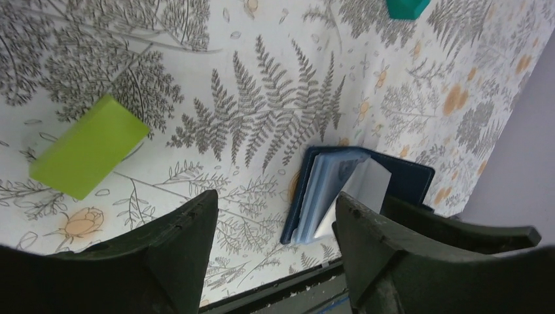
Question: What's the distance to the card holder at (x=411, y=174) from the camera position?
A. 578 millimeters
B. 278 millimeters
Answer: B

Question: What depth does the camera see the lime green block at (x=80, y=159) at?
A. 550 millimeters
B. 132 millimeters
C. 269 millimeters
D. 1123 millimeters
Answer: B

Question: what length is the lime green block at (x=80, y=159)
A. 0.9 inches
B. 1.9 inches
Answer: B

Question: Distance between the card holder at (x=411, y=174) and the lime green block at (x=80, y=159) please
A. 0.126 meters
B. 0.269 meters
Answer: B

